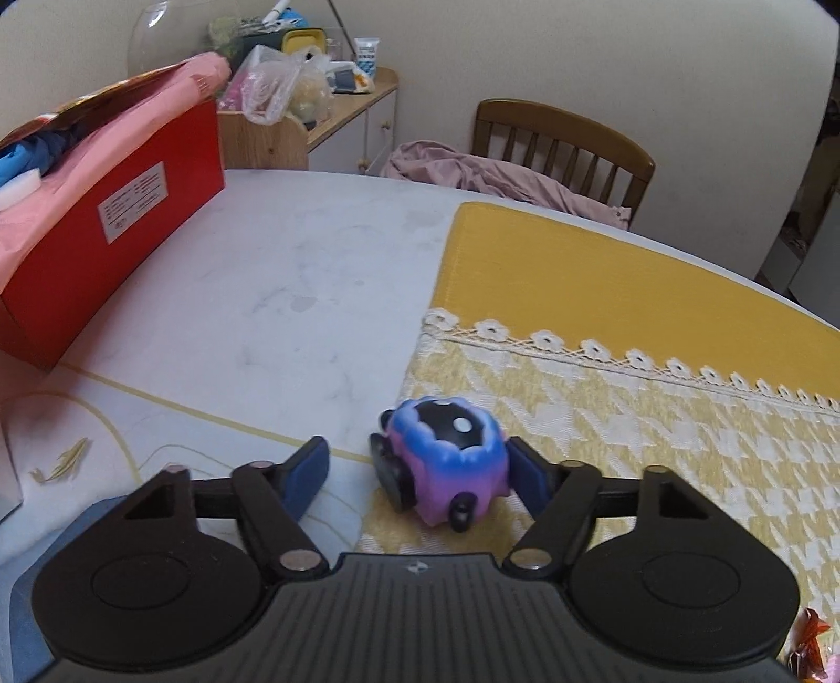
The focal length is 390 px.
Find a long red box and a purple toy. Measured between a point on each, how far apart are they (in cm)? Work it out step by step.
Long red box: pixel (94, 247), depth ~ 20.6 cm
Purple toy: pixel (441, 454), depth ~ 12.4 cm
Difference across the image ~ 26.5 cm
Depth difference = 20.6 - 12.4 = 8.2 cm
Total distance = sqrt(difference across the image**2 + depth difference**2) = sqrt(26.5**2 + 8.2**2) = 27.7 cm
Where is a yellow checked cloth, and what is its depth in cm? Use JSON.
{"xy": [619, 356], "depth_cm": 23.5}
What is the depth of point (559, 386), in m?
0.214
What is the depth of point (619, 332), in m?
0.251
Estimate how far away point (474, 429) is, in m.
0.133
